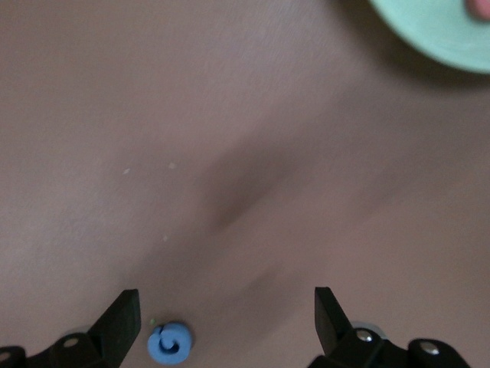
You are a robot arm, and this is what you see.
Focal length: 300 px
### Determine the vertical component, in the gripper camera image, of the pale mint plate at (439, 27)'s offset from the gripper's pointing line. I need it in centimetres. Number only. Use signs: + is down.
-15.1

### How far left/right must the TCP travel to sit in line with the pale mint plate? I need it in centimetres. Number only. Use signs: + is right.
12.6

### Still short of the pale mint plate after the jaws advance 1.3cm straight ahead? (yes/no)
Yes.

